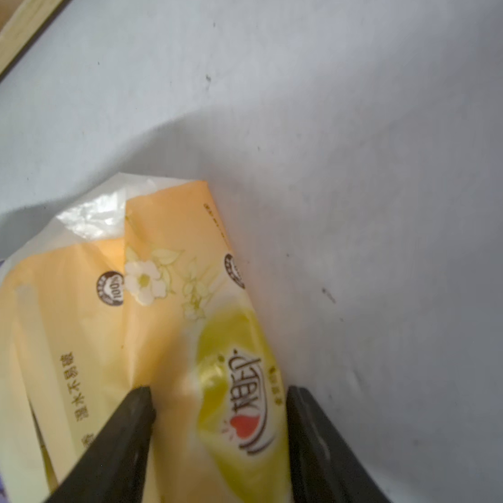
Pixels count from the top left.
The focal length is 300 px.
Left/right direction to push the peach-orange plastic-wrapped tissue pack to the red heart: right.
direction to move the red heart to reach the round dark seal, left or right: left
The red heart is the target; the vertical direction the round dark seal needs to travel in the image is down.
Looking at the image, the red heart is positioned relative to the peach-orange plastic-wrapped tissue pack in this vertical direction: down.
